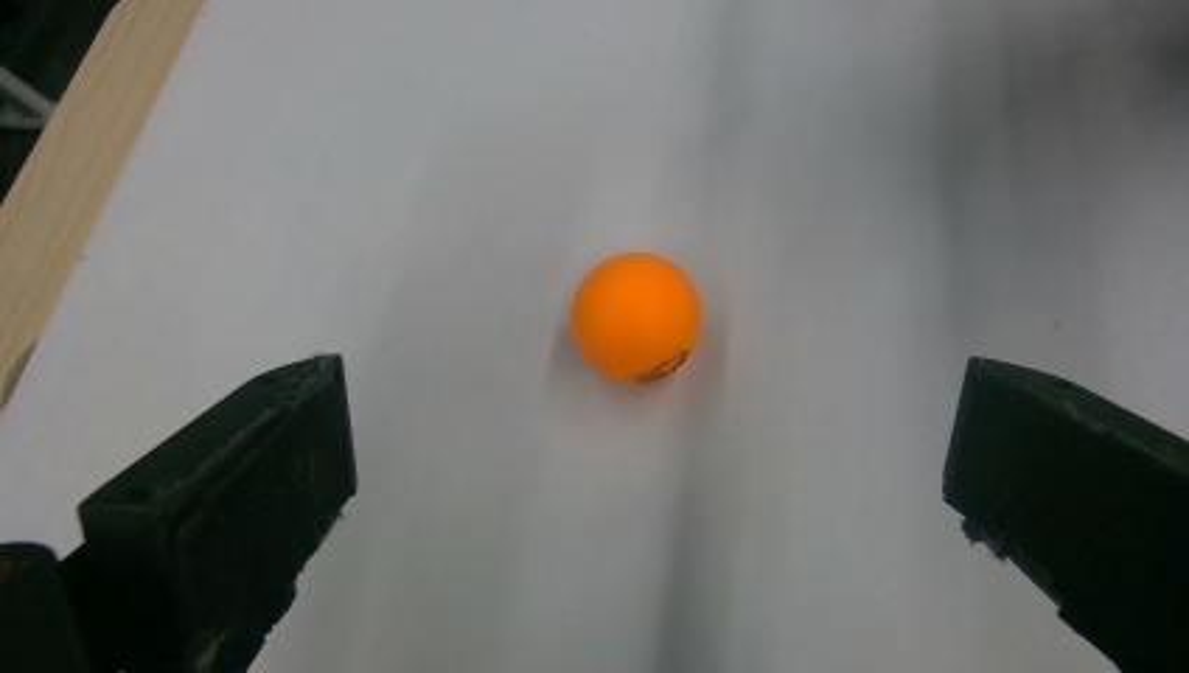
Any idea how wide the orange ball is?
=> About 3.6 centimeters across.
